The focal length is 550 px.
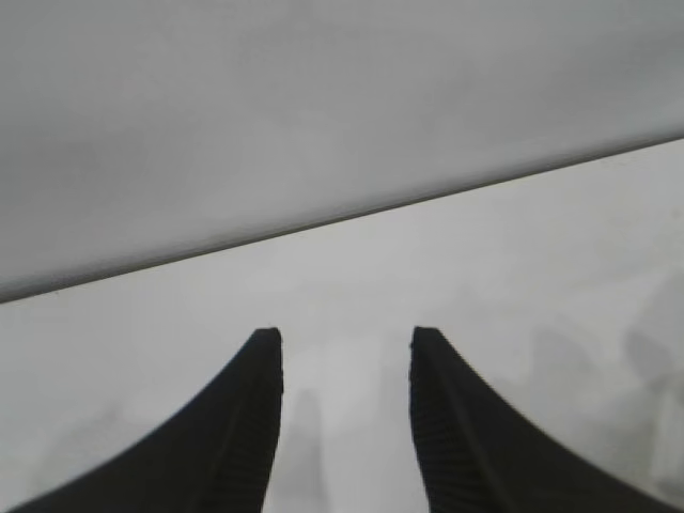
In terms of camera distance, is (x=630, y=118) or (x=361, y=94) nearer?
(x=361, y=94)

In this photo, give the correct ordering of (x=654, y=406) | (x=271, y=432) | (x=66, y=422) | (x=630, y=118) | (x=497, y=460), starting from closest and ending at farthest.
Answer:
(x=497, y=460)
(x=271, y=432)
(x=66, y=422)
(x=654, y=406)
(x=630, y=118)

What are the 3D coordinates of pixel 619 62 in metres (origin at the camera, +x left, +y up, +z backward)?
(-0.138, 0.092, -0.283)

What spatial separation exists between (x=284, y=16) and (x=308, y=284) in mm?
137

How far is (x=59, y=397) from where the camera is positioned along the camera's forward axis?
0.240 metres

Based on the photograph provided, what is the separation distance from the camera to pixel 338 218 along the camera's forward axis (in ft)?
1.037

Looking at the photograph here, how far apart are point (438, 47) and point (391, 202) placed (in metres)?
0.113

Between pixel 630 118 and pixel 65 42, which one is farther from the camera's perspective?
pixel 630 118

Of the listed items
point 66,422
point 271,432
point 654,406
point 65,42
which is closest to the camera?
point 271,432

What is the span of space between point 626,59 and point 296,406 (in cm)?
23.8

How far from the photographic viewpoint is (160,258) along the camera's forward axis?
0.288 metres

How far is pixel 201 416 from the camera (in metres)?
0.084

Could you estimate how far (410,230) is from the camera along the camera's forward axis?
310 mm

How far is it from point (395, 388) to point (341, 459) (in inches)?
1.63

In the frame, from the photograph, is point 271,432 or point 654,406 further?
point 654,406

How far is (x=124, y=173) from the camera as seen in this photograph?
0.228 meters

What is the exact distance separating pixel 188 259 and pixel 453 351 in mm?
201

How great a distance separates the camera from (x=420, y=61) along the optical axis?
231 millimetres

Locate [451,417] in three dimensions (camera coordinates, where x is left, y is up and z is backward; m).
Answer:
(-0.016, -0.027, -0.086)

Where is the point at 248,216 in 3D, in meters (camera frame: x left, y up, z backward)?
(0.052, 0.013, -0.286)

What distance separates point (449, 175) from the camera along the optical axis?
32.4 cm

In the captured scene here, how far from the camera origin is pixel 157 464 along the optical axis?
2.77 inches

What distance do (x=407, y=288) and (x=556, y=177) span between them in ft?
0.422
